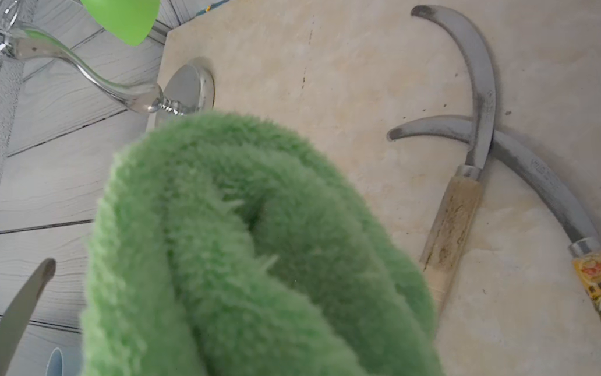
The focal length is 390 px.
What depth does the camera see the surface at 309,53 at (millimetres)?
About 460 millimetres.
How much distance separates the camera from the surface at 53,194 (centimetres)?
About 62.5 centimetres.
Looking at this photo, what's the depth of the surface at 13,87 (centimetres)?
About 57.7 centimetres.
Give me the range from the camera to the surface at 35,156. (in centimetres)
About 60.0 centimetres.
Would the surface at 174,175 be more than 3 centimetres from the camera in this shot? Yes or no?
Yes.
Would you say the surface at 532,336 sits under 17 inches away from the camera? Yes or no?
Yes.
